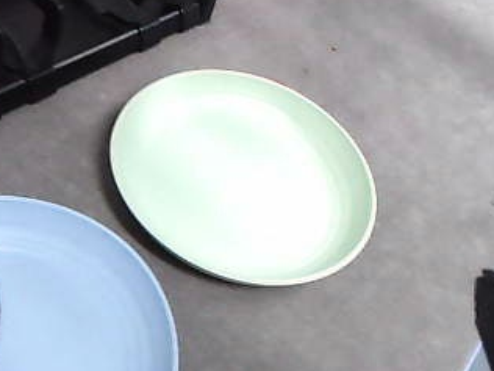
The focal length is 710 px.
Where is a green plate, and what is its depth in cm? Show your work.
Location: (235, 169)
Endpoints: (119, 115), (366, 239)
Size in the image = sqrt((366 - 119)^2 + (239 - 115)^2) = 276 px
Real size ≈ 20.3 cm
Distance = focal length * real size / size in the image = 710 * 20.3 / 276 = 52.2 cm
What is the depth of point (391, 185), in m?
0.58
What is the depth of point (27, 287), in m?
0.42
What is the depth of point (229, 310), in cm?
45.9
